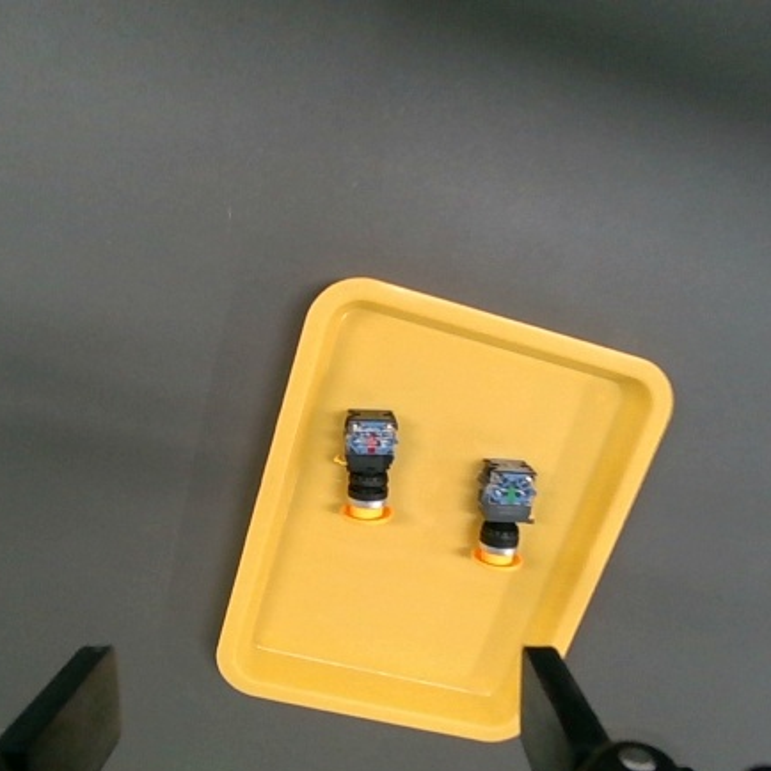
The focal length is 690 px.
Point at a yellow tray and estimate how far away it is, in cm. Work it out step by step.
Pixel: (359, 620)
Endpoints: (263, 473), (601, 570)
Size in the image = √((601 − 263)² + (570 − 473)²) = 352 px
Real size ≈ 26.5 cm
Distance from the camera = focal length × real size ÷ size in the image = 690 × 26.5 ÷ 352 = 51.9 cm
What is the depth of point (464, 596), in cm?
55.3
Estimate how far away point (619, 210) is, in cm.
46.7
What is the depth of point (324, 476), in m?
0.515
